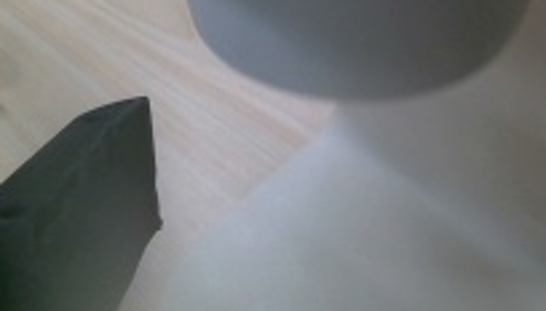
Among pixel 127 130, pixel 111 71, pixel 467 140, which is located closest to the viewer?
pixel 127 130

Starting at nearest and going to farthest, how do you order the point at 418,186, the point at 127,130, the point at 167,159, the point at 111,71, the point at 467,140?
the point at 127,130 → the point at 467,140 → the point at 418,186 → the point at 167,159 → the point at 111,71

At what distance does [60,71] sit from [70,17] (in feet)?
0.136

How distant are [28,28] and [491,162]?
234 mm

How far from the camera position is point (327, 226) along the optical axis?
0.661 feet

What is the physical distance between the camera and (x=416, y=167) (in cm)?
20.2

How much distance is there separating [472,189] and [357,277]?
0.048 m

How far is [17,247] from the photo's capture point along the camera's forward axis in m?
0.066

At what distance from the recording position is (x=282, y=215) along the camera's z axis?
20.6cm

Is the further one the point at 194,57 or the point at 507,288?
the point at 194,57

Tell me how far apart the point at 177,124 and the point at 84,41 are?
7.8cm

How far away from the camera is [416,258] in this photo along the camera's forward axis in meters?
0.192

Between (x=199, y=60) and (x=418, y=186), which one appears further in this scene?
(x=199, y=60)

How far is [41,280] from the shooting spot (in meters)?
0.068

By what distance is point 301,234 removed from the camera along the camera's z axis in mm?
201

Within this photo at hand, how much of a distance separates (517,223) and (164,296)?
0.388 ft

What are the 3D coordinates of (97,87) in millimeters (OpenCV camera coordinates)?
(-78, -31, 266)

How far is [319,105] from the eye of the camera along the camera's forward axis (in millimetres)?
246

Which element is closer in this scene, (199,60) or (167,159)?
(167,159)

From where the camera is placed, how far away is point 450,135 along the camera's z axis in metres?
0.181

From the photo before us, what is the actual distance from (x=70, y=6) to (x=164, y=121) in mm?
104

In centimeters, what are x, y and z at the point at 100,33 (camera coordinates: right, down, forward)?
(-8.5, -6.1, 29.0)

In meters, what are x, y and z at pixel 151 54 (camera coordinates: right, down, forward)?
(-0.057, -0.048, 0.277)
